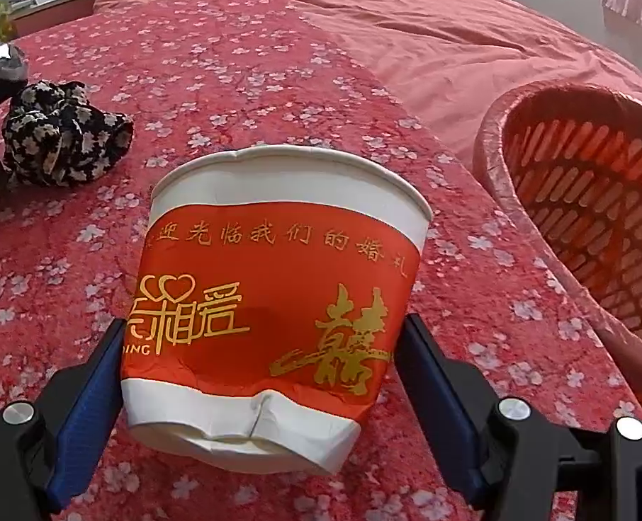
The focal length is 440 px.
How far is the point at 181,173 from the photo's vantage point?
0.117m

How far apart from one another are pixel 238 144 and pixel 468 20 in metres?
1.101

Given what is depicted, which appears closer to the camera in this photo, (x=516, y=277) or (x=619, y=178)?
(x=516, y=277)

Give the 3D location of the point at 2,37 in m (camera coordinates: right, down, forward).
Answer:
(-1.508, -1.038, 1.473)

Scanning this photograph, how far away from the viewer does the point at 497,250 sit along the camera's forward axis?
18.1 centimetres

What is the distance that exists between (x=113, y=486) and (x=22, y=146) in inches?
5.88

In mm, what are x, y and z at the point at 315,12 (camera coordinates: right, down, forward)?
(-1, -659, 1036)

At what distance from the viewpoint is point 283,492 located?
0.119 meters

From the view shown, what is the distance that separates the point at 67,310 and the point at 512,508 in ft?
0.541

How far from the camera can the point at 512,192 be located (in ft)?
0.708

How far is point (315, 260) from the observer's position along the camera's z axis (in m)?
0.100

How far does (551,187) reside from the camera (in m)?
0.366

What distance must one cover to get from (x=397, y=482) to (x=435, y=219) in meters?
0.114

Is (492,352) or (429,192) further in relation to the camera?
(429,192)

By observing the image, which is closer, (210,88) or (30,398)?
(30,398)

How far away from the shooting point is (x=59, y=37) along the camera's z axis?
34.9 centimetres

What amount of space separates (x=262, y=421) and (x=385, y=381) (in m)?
0.068

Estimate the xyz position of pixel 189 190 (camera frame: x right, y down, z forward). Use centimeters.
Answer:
(-3.5, -1.9, 11.3)

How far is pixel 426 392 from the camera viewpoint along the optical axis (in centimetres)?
9.5

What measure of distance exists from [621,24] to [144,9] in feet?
8.456

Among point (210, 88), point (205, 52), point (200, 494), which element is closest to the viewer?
point (200, 494)

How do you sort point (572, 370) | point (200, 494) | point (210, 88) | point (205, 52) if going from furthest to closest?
point (205, 52) > point (210, 88) > point (572, 370) > point (200, 494)

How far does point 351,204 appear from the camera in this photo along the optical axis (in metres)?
0.106
